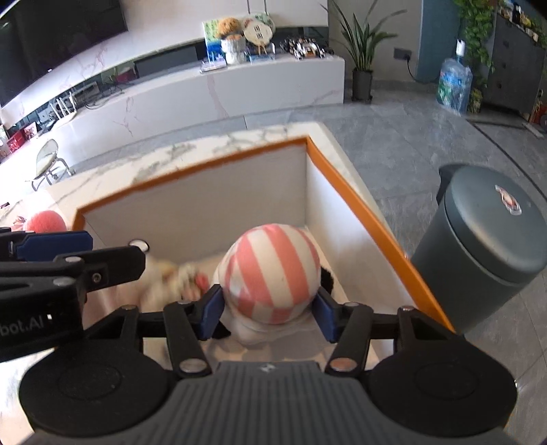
| lens-to-surface at [95, 84] distance | 1.19 m |
| foreground pick, the striped plush near [270, 274] vs the surface at [193, 169] | the striped plush near [270, 274] |
| which farther the surface at [338, 121] vs the surface at [392, 83] | the surface at [392, 83] |
| the surface at [211, 65] z distance from camera | 1.23 m |
| depth to the surface at [240, 173] | 0.21 m |
| the surface at [174, 51] distance to camera | 1.21 m |
